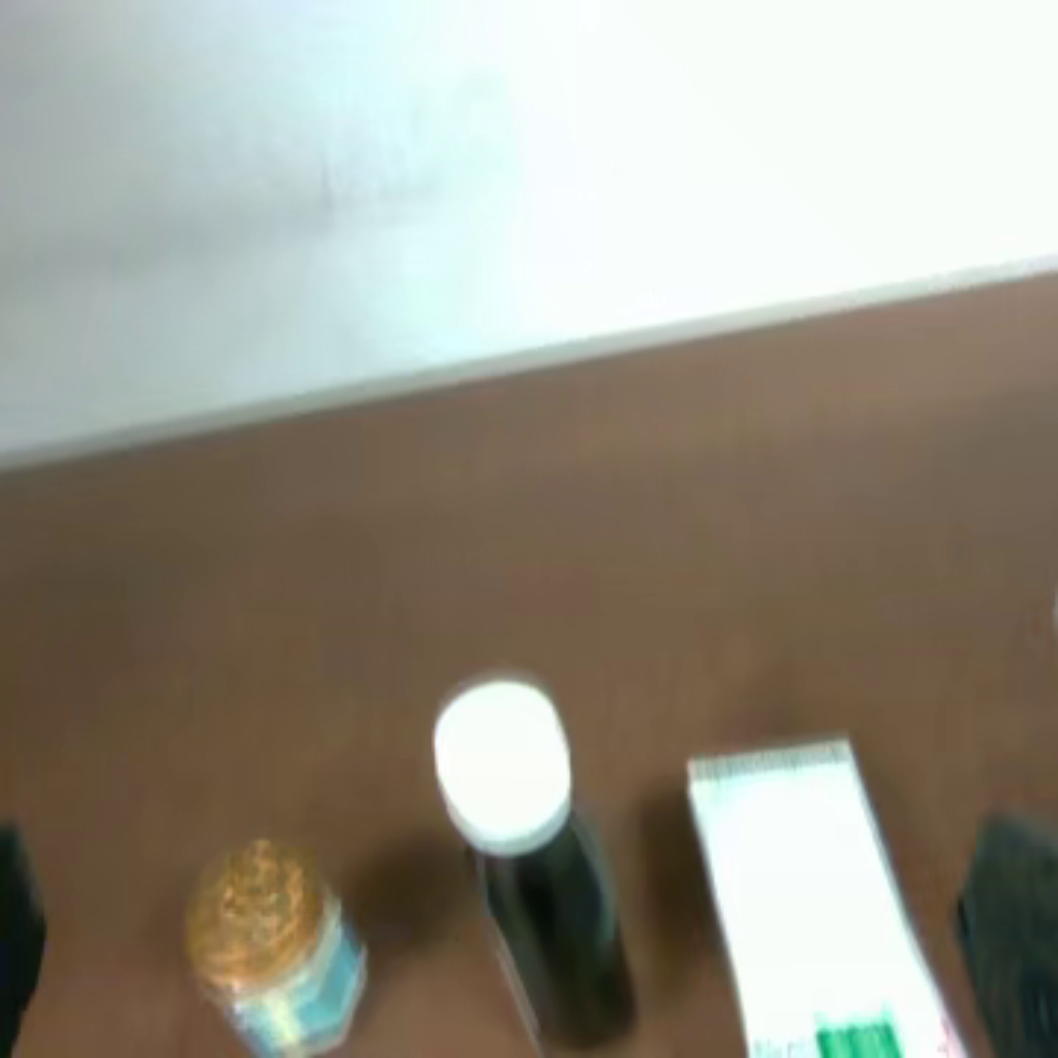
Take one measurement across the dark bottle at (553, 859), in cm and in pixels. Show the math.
Real size ~ 2.9 cm
Edge pixels: (480, 882), (595, 846)
Size in pixels = sqrt((595 - 480)**2 + (882 - 846)**2) = 121 px
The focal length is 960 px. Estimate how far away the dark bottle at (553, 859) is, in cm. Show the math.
Distance from the camera = focal length * real size / size in pixels = 960 * 2.9 / 121 = 23.0 cm
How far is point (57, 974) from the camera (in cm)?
32.7
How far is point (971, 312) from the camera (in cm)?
55.6
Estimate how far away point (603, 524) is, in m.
0.469
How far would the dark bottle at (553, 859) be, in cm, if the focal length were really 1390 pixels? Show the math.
Distance from the camera = focal length * real size / size in pixels = 1390 * 2.9 / 121 = 33.3 cm
